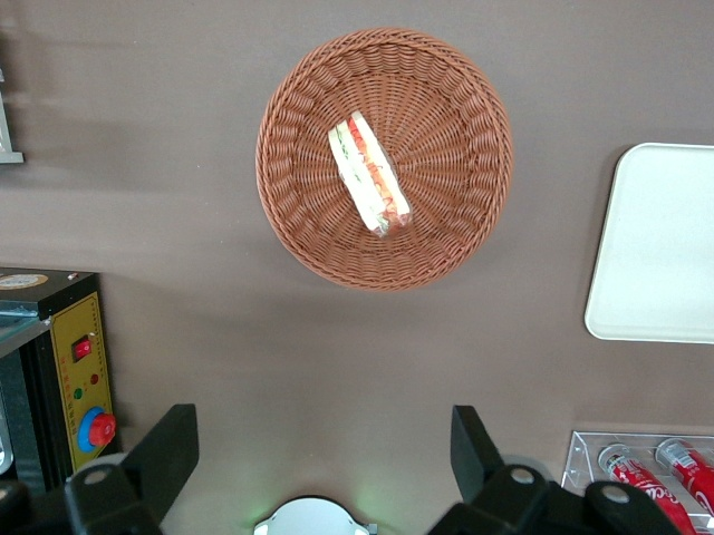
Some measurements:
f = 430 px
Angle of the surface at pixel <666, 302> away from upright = 90 deg
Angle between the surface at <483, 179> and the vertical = 32 deg
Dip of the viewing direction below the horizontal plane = 74 deg
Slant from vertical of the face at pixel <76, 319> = 1 deg
